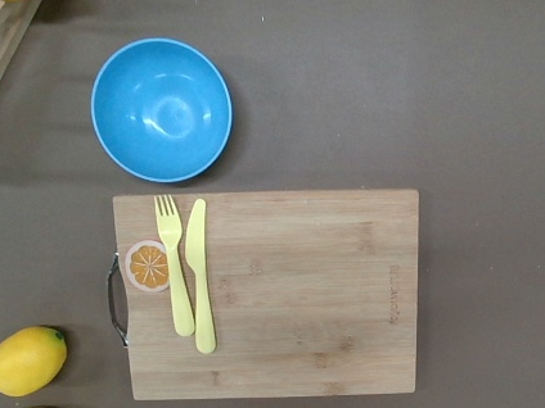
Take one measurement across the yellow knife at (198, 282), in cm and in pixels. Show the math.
Actual size ≈ 16.6 cm
Edge pixels: (193, 206), (204, 353)
Size in pixels = √((204 − 193)² + (353 − 206)²) = 147 px
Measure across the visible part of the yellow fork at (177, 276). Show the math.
Actual size ≈ 15.8 cm
Edge pixels: (164, 195), (188, 335)
Size in pixels = √((188 − 164)² + (335 − 195)²) = 142 px
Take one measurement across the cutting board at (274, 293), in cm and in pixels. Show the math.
Actual size ≈ 32.6 cm
Edge pixels: (126, 297), (417, 291)
Size in pixels = √((417 − 126)² + (297 − 291)²) = 291 px
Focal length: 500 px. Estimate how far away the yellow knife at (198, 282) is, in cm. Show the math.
Distance = focal length × actual size / size in pixels = 500 × 16.6 / 147 = 56.5 cm
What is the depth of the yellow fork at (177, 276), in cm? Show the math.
Distance = focal length × actual size / size in pixels = 500 × 15.8 / 142 = 55.6 cm
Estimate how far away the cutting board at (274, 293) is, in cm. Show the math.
Distance = focal length × actual size / size in pixels = 500 × 32.6 / 291 = 56.0 cm
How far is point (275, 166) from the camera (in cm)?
54.7
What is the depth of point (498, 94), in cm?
54.1
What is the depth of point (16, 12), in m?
0.487
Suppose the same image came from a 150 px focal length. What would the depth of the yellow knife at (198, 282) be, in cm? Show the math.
Distance = focal length × actual size / size in pixels = 150 × 16.6 / 147 = 16.9 cm
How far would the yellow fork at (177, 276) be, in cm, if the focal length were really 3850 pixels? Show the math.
Distance = focal length × actual size / size in pixels = 3850 × 15.8 / 142 = 428.4 cm
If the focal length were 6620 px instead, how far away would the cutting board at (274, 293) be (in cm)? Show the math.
Distance = focal length × actual size / size in pixels = 6620 × 32.6 / 291 = 741.6 cm
